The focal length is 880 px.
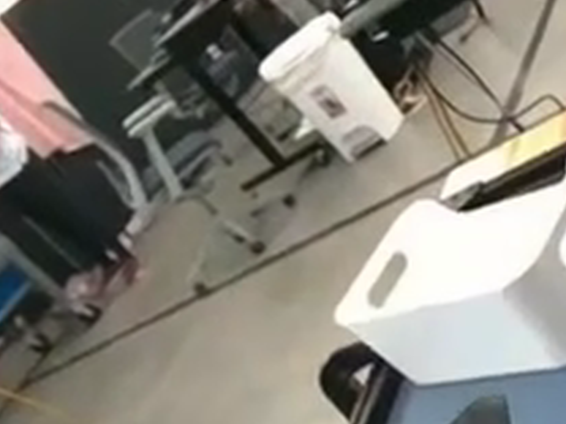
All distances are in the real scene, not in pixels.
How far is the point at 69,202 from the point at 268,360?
2529mm

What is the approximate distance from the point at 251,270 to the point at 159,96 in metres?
1.14

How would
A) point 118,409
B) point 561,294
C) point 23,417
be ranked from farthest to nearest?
1. point 23,417
2. point 118,409
3. point 561,294

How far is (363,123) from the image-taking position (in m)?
4.22

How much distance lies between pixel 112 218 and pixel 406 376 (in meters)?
4.94

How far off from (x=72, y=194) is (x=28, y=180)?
235mm

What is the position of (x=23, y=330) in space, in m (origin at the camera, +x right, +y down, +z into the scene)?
(-1.472, 0.704, 5.513)

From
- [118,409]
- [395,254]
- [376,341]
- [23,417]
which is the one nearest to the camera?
[376,341]

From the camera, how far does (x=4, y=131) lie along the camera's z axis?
5181 millimetres

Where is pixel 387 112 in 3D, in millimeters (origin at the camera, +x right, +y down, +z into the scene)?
(504, -464, 4182)

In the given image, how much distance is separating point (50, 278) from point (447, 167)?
2.85 metres

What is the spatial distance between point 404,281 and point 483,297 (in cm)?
16.6

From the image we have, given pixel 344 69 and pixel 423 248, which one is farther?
pixel 344 69

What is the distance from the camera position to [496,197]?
2.652ft

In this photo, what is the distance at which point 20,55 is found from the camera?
5.18m

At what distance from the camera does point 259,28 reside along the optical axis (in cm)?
497.1

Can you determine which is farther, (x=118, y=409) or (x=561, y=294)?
(x=118, y=409)

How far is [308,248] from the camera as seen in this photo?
3882 millimetres

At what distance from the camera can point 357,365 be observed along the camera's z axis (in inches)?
27.84

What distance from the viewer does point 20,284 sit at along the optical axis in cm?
541.0

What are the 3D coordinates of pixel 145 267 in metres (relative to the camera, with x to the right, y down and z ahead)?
(-0.793, 0.347, 5.599)

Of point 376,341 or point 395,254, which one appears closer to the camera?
point 376,341

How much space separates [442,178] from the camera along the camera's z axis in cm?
342.2
